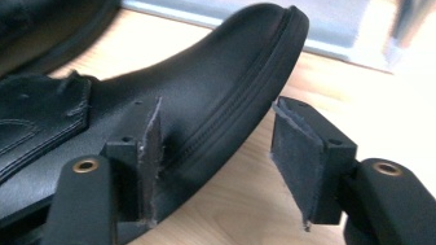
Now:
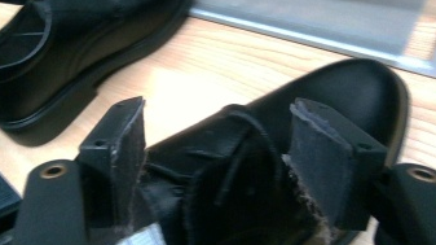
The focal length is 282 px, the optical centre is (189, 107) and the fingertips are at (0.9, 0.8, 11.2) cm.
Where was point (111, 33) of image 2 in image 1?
[17, 39]
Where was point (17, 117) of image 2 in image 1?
out of view
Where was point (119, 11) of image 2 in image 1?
[22, 11]
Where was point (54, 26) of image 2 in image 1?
out of view
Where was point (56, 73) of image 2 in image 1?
out of view
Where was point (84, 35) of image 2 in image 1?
out of view
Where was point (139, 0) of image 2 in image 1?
out of view
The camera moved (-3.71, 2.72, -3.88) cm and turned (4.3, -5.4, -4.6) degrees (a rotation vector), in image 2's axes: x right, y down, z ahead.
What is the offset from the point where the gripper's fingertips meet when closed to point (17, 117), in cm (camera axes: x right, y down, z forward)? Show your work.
Match in image 1: out of view, so can't triangulate
Estimated depth: about 26.2 cm
Right of the camera = (x - centre x) * depth / focal length = (17 - 189) * 26.2 / 282 = -16.0 cm
Down from the camera = (y - centre y) * depth / focal length = (117 - 107) * 26.2 / 282 = 0.9 cm
From the fingertips = (right, down, depth) - fingertips = (-16.0, 0.9, 26.2) - (0.9, 0.8, 11.2) = (-16.9, 0.1, 15.0) cm
Would closing now pinch that exact spot? no
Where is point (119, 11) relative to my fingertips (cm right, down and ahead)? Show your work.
Match in image 1: (22, 11)
Lens distortion: small
With the camera's turn undone = (22, 11) rotated by (-4.3, 5.4, 4.6) degrees = (66, 27)
Parallax in x = 66 - 119 = -53 px
Pixels from centre = 66 - 189 = -123 px
Depth = (focal length * move right - pixels from centre * move ahead) / parallax = (282 * (-3.71) - (-123) * (-3.88)) / (-53) = (-1046.22 - 477.24) / (-53) = -1523.46 / (-53) = 28.7 cm
Right of the camera = (x - centre x) * depth / focal length = (119 - 189) * 28.7 / 282 = -7.1 cm
Down from the camera = (y - centre y) * depth / focal length = (11 - 107) * 28.7 / 282 = -9.8 cm
From the fingertips = (right, down, depth) - fingertips = (-7.1, -9.8, 28.7) - (0.9, 0.8, 11.2) = (-8.0, -10.6, 17.5) cm
Would closing now pinch that exact spot? no
